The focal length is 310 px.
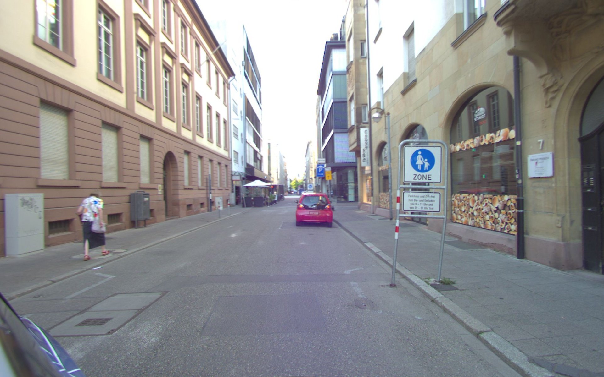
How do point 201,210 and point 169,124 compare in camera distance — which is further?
point 201,210

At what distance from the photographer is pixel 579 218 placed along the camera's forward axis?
4.99m

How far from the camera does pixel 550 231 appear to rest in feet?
17.5

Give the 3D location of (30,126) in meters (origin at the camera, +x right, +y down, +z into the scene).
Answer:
(-7.05, -1.58, 8.30)

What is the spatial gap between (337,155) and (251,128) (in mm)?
18957

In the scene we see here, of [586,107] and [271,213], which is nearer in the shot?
[586,107]

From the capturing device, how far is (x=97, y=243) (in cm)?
761

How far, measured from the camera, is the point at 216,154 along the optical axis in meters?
27.2

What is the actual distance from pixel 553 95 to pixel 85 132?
1242 centimetres

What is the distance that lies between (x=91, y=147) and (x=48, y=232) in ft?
10.3

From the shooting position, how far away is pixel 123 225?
12.5m

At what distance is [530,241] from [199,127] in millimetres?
21739

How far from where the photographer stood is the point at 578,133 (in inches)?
197

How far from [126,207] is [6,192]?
5.21 m

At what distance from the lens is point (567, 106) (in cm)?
499

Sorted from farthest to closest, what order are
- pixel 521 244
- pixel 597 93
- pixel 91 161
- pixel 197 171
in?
1. pixel 197 171
2. pixel 91 161
3. pixel 521 244
4. pixel 597 93

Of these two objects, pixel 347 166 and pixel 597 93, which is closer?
pixel 597 93

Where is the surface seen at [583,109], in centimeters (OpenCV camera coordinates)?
(449, -119, 494)

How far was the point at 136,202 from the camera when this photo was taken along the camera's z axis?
12930 millimetres

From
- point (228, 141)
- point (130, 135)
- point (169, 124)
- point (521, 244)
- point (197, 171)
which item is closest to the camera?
point (521, 244)

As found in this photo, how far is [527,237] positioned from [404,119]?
7248 mm

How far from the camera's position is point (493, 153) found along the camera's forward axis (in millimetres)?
7913

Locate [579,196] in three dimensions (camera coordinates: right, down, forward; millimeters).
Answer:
(4489, 139, 4987)
